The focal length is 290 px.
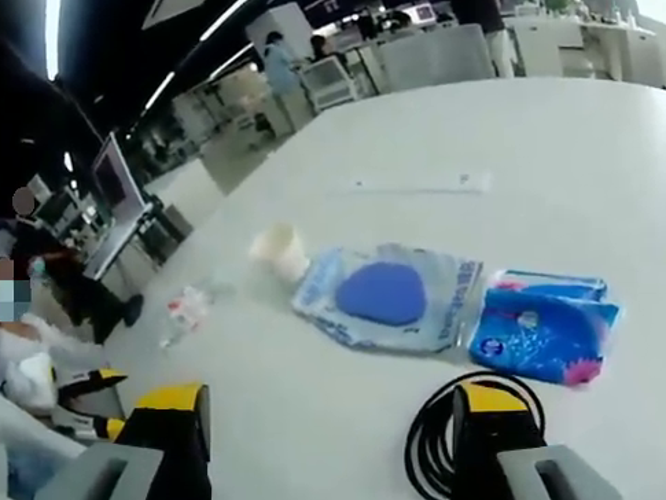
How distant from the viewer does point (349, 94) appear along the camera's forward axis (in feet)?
8.88

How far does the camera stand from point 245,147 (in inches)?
190.57

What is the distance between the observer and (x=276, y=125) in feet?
14.21

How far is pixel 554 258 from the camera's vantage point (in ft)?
0.81

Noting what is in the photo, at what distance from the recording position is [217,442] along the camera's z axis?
0.859 ft

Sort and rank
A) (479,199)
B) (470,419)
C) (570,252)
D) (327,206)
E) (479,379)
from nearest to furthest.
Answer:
(470,419), (479,379), (570,252), (479,199), (327,206)

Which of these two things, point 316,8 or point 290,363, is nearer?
point 290,363

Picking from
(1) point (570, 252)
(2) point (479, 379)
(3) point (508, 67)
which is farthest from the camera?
(3) point (508, 67)

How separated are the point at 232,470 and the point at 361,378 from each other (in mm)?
178

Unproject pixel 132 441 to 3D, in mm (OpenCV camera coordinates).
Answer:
(-58, 56, 55)

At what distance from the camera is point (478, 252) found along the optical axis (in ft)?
1.00

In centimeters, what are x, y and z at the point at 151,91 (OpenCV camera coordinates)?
(-332.1, -297.3, 399.8)

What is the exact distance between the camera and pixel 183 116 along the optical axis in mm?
4565

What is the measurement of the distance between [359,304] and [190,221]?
2076 millimetres

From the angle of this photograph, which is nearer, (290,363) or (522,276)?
(522,276)

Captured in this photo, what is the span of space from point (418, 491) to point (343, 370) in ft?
0.48

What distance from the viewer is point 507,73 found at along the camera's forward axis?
185.6cm

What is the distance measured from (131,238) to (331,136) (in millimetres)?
650

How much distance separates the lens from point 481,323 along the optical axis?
23.3 centimetres

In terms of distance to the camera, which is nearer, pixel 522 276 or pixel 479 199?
pixel 522 276

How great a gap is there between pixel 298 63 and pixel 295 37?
193.7 cm

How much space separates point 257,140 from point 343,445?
17.143 ft

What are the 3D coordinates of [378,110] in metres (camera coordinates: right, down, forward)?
(0.146, -0.445, 0.843)
